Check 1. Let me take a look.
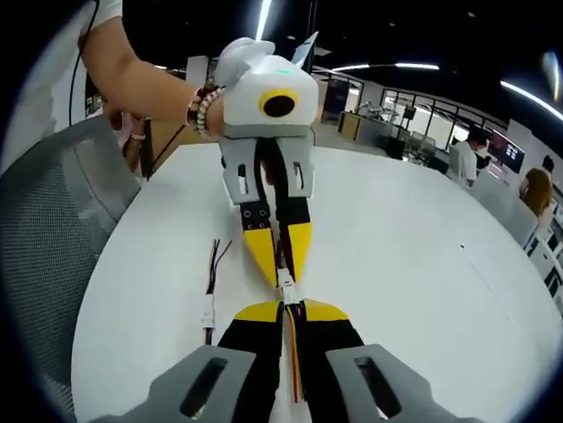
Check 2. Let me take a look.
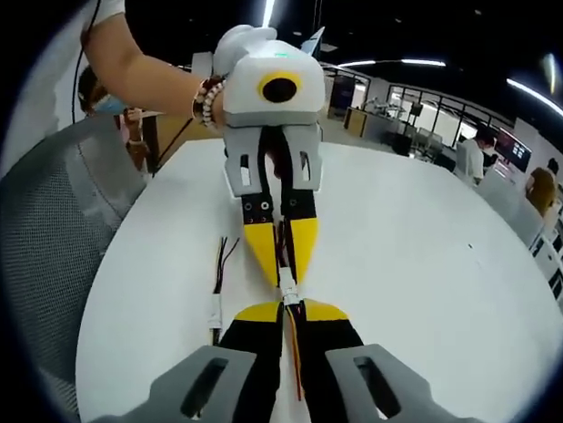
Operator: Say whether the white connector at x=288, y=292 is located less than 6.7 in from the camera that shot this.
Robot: yep
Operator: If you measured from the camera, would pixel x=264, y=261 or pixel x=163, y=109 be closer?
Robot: pixel x=264, y=261
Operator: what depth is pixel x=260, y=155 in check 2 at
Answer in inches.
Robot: 6.0
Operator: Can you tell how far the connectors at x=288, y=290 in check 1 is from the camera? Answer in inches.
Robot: 5.3
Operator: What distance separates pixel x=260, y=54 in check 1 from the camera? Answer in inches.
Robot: 4.3
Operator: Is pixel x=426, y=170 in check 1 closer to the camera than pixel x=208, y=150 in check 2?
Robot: nope
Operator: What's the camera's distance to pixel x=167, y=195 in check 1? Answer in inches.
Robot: 10.9
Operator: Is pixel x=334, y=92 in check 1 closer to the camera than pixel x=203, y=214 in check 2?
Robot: nope
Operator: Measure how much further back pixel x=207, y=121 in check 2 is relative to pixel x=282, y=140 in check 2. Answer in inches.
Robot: 1.3
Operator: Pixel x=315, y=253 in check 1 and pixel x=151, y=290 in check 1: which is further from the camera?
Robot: pixel x=315, y=253 in check 1
